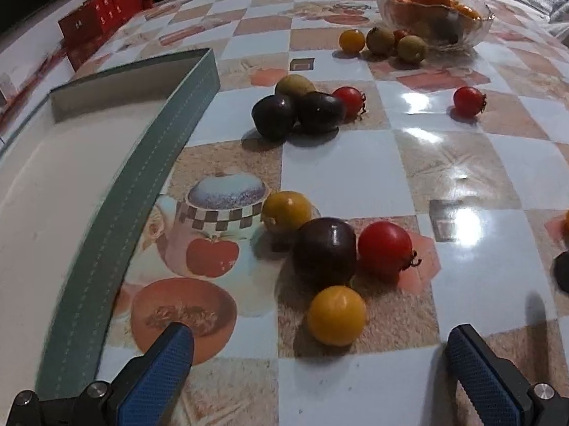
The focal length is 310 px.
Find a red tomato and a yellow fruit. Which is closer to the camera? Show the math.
Red tomato: at (468, 99), depth ≈ 17.5 cm
Yellow fruit: at (336, 313), depth ≈ 10.2 cm
Depths: 10.2 < 17.5
Closer to the camera: yellow fruit
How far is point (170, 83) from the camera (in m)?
0.20
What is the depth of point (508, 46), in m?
0.27
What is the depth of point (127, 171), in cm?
12.0
